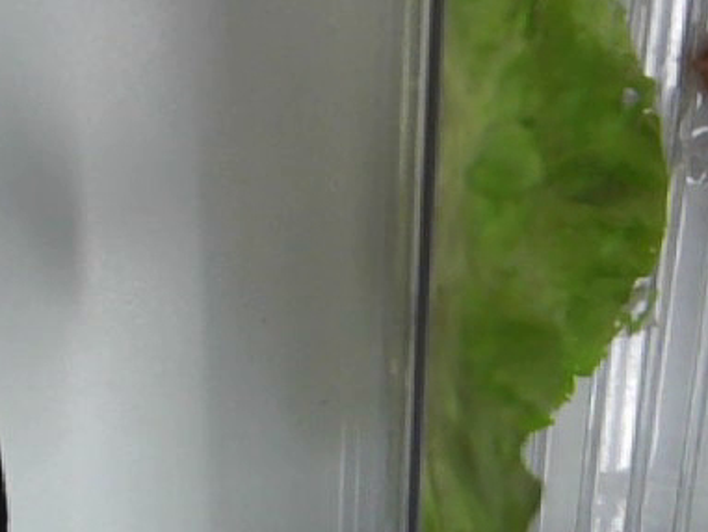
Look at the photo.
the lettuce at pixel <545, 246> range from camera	6.6 inches.
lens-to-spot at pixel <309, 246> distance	6.6 inches.
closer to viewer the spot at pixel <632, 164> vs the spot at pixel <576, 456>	The spot at pixel <632, 164>.
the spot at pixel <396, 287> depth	6.8 inches.
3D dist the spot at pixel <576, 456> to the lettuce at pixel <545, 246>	2.0 inches.
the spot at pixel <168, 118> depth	6.2 inches.
